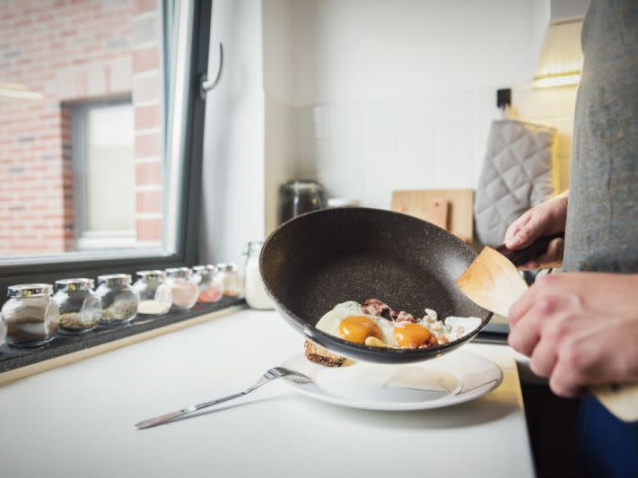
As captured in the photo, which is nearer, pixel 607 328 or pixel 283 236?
pixel 607 328

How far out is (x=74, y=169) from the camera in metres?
1.23

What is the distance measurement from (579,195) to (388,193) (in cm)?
125

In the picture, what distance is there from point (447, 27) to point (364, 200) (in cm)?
71

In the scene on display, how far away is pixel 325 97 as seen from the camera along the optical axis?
1.81m

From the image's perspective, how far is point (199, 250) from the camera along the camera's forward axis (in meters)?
1.64

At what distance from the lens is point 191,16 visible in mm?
1472

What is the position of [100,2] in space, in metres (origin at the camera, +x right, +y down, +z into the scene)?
(-0.62, -0.67, 1.26)

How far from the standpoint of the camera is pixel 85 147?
4.16 ft

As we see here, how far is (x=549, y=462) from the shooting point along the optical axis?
1.03m

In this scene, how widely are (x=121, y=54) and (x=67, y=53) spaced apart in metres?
0.20

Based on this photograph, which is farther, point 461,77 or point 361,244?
point 461,77

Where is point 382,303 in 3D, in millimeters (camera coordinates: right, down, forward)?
(110, 112, 765)

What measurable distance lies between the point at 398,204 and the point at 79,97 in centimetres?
107

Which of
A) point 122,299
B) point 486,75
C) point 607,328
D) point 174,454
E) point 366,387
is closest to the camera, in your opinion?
point 607,328

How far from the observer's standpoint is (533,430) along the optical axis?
3.28ft

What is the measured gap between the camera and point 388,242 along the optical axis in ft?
2.68

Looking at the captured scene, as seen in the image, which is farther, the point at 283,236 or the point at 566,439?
the point at 566,439

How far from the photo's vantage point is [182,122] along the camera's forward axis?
1.50 meters

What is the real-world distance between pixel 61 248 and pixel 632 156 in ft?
3.91

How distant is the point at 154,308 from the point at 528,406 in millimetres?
880

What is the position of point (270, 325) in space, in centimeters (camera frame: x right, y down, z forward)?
(-12, 22, 114)

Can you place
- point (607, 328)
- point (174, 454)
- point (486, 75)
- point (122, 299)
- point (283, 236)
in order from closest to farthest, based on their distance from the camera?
point (607, 328), point (174, 454), point (283, 236), point (122, 299), point (486, 75)
